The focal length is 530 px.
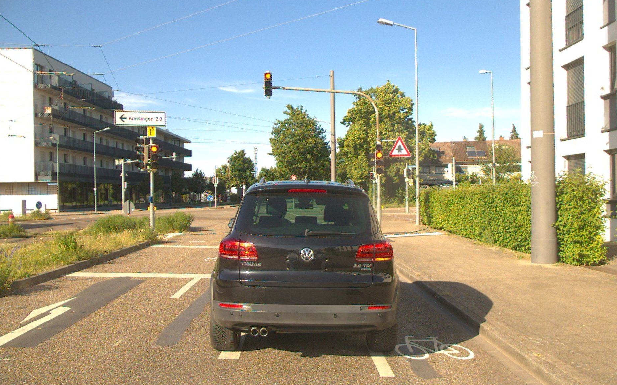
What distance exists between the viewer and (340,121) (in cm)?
5302

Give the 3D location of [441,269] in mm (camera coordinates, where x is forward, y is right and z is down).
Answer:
(10416, 2602, 1425)

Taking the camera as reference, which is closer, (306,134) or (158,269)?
(158,269)

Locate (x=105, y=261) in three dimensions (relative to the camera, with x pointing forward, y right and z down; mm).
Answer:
(11941, -4502, 1459)

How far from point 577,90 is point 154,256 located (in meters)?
13.8

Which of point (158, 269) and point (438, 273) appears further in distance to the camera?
point (158, 269)

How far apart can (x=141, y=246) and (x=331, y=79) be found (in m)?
39.1

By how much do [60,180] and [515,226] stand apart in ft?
174

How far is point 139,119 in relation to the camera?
1926 centimetres

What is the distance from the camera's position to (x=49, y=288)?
8.63m

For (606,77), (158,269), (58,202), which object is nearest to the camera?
(158,269)

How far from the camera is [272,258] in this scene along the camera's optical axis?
15.3 feet

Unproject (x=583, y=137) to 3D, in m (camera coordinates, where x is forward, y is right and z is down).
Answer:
(16.39, 8.49, -1.63)

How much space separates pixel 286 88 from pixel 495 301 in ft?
45.4

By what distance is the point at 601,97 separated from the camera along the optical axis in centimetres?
1536

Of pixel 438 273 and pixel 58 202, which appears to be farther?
pixel 58 202

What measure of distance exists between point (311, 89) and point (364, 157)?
29892mm

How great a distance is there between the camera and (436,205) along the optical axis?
67.5ft

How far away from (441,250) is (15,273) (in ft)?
31.1

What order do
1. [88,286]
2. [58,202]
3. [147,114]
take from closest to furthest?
[88,286], [147,114], [58,202]

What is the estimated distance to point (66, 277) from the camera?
972 cm

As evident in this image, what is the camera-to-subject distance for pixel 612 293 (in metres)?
7.41

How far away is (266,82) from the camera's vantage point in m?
19.3
